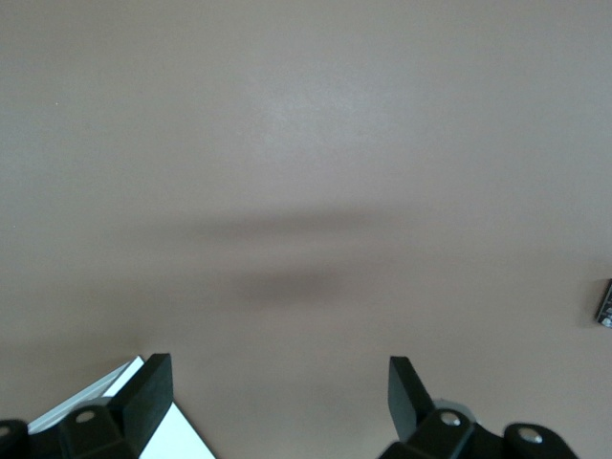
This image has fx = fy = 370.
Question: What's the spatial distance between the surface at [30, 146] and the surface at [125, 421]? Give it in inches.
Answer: 18.5in.

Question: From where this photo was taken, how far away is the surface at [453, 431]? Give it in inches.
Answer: 3.9in.

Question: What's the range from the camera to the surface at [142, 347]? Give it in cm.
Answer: 49.9cm.

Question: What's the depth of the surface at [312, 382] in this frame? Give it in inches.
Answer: 20.0in.

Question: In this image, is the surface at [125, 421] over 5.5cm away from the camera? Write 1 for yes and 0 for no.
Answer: 1

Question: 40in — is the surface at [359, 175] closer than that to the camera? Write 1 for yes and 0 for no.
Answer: 1

